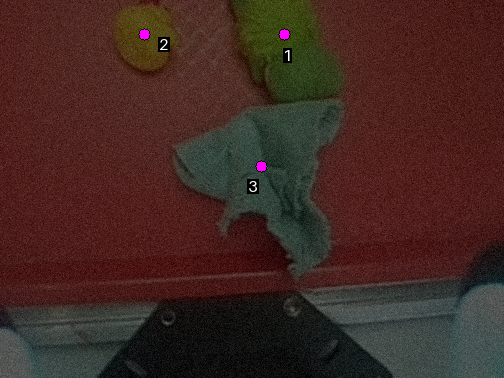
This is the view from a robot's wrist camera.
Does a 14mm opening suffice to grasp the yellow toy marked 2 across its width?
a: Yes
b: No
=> b: No
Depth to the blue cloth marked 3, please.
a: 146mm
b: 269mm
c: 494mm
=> b: 269mm
